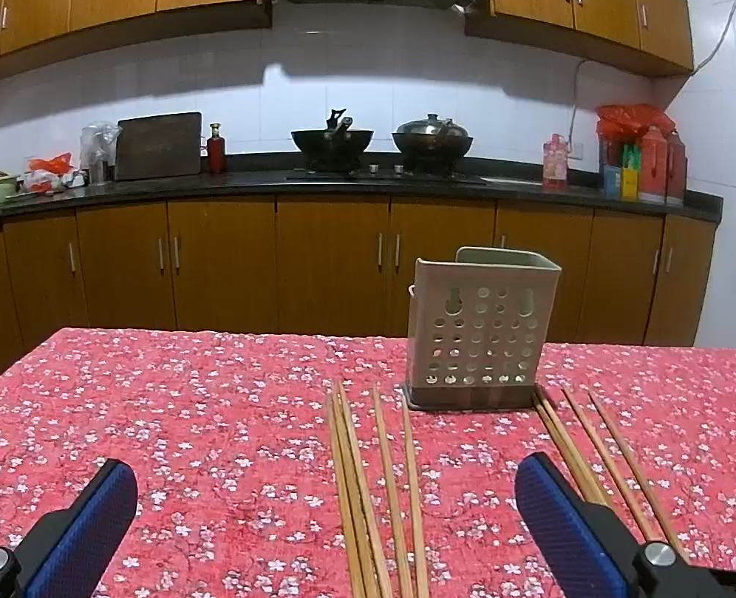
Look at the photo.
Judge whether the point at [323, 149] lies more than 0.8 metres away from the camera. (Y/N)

Y

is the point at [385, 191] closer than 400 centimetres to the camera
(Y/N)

Y

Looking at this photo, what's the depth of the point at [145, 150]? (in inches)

71.3 inches

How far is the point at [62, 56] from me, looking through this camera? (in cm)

160.8 centimetres

